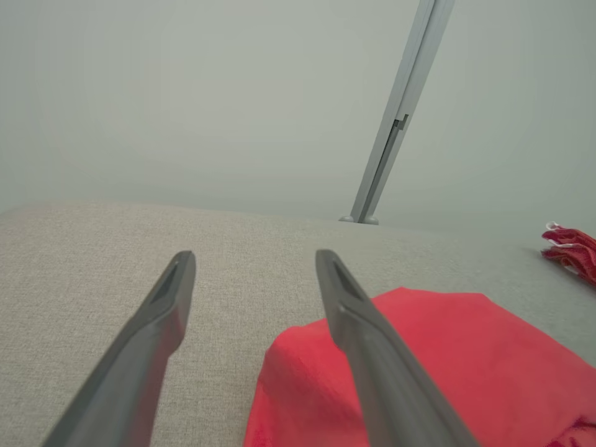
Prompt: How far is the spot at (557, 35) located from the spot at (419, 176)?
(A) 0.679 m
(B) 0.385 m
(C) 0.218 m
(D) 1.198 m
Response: (B)

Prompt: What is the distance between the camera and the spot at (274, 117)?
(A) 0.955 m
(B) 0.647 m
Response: (B)

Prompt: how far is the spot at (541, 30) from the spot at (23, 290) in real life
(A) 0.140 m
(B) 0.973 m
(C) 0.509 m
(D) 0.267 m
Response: (B)

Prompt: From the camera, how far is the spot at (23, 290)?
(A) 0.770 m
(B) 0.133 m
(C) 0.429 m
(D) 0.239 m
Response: (D)

